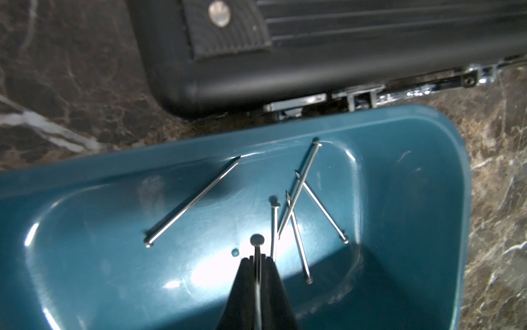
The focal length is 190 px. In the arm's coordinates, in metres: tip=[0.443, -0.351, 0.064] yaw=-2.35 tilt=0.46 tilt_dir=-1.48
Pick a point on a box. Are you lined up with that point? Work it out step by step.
Box: pixel (85, 285)
Going straight down, the gripper lands at: (242, 229)
Error right in the picture ≈ -0.093 m
Error up in the picture ≈ -0.019 m
Picture right, in the arm's axes = (cos(yaw), sin(yaw)) = (cos(-2.35), sin(-2.35)) = (-0.703, -0.711)
Picture up, in the arm's axes = (-sin(yaw), cos(yaw)) = (0.711, -0.703)
Move = error right · picture right + error up · picture up = -0.093 · (-0.703, -0.711) + (-0.019) · (0.711, -0.703) = (0.052, 0.079) m
New position = tip + move = (0.443, -0.351) + (0.052, 0.079) = (0.495, -0.272) m
Distance to move = √(0.052² + 0.079²) = 0.095 m
Lined up (within 0.02 m)? 0.095 ≥ 0.02, so no
